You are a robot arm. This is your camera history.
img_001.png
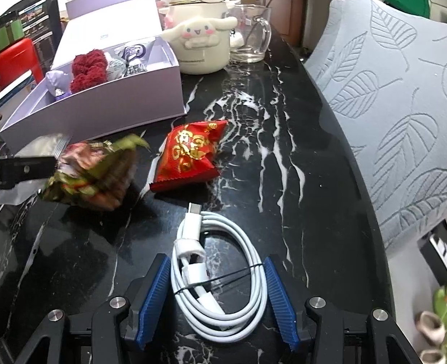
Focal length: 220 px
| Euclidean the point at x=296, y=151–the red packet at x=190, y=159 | 10.1 cm |
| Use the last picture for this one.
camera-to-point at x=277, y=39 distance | 53.8 cm |
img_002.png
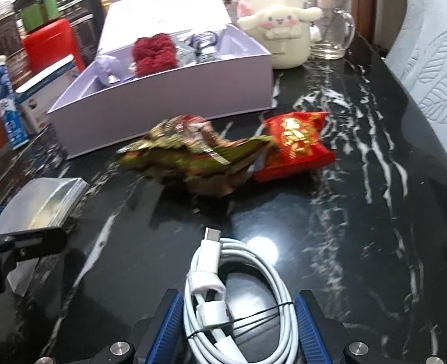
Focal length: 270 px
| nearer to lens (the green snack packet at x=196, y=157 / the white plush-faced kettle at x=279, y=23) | the green snack packet |
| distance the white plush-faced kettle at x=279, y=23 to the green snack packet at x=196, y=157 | 23.5 cm |
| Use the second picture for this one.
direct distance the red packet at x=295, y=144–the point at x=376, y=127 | 11.5 cm |
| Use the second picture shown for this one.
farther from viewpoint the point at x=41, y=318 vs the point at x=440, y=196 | the point at x=440, y=196 |
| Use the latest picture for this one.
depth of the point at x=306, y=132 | 17.7 cm |
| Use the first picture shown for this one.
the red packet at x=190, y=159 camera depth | 14.9 cm |
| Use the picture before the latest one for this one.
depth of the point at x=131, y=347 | 5.5 cm |
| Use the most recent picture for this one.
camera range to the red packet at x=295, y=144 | 17.3 cm |
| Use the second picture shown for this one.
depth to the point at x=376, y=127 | 22.6 cm |
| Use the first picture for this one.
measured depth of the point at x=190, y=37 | 24.7 cm |
